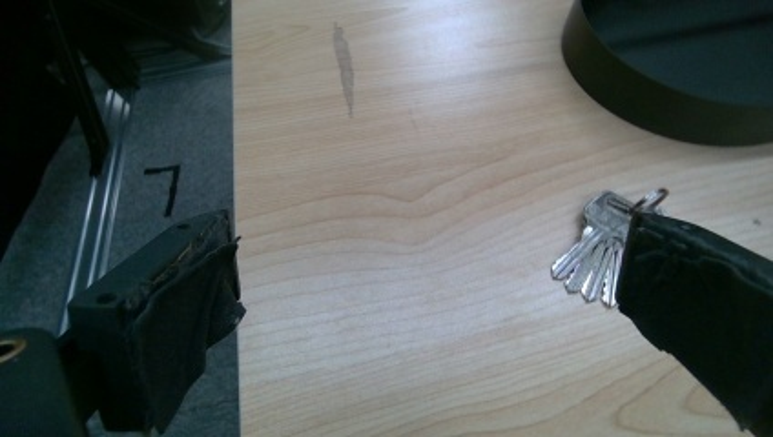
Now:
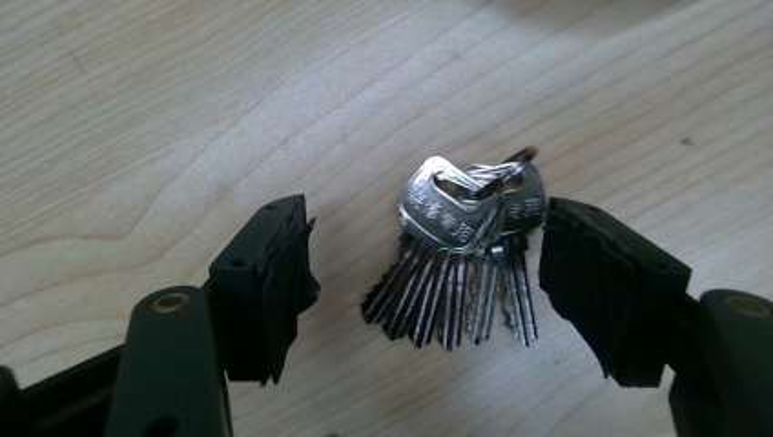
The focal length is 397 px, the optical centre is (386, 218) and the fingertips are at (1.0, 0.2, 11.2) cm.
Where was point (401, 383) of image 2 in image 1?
[576, 324]
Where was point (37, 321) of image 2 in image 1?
[341, 233]
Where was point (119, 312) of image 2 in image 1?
[393, 238]
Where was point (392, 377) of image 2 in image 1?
[567, 319]
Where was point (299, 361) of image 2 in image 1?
[501, 295]
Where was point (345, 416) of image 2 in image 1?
[532, 339]
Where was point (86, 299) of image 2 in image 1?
[377, 227]
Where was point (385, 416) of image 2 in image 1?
[562, 347]
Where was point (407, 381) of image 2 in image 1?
[580, 324]
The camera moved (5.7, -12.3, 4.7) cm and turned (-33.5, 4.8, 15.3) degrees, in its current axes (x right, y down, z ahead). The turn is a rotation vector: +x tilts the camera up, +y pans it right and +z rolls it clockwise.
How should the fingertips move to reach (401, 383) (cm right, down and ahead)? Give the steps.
In image 1: (576, 324)
Lens distortion: small
Corrected for the turn = (576, 324) rotated by (33.5, -4.8, -15.3) degrees = (535, 36)
Disparity in y = 36 - 383 = -347 px
Pixels from centre = 36 - 218 = -182 px
Depth = (focal length * move down - pixels from centre * move ahead) / disparity = (397 * (-12.3) - (-182) * 4.7) / (-347) = (-4883.1 - (-855.4)) / (-347) = -4027.7 / (-347) = 11.6 cm
Right of the camera = (x - centre x) * depth / focal length = (401 - 386) * 11.6 / 397 = 0.4 cm
Down from the camera = (y - centre y) * depth / focal length = (383 - 218) * 11.6 / 397 = 4.8 cm
Offset = (right, down, depth) - fingertips = (0.4, 4.8, 11.6) - (1.0, 0.2, 11.2) = (-0.6, 4.6, 0.4) cm
If I closed now, would that point be between the fingertips? no
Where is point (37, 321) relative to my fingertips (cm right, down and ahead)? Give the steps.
In image 1: (341, 233)
Lens distortion: small
Corrected for the turn = (341, 233) rotated by (33.5, -4.8, -15.3) degrees = (268, -2)
Disparity in y = -2 - 321 = -323 px
Pixels from centre = -2 - 218 = -220 px
Depth = (focal length * move down - pixels from centre * move ahead) / disparity = (397 * (-12.3) - (-220) * 4.7) / (-323) = (-4883.1 - (-1034)) / (-323) = -3849.1 / (-323) = 11.9 cm
Right of the camera = (x - centre x) * depth / focal length = (37 - 386) * 11.9 / 397 = -10.5 cm
Down from the camera = (y - centre y) * depth / focal length = (321 - 218) * 11.9 / 397 = 3.1 cm
Offset = (right, down, depth) - fingertips = (-10.5, 3.1, 11.9) - (1.0, 0.2, 11.2) = (-11.5, 2.9, 0.7) cm
If I closed now, would that point be between the fingertips? no
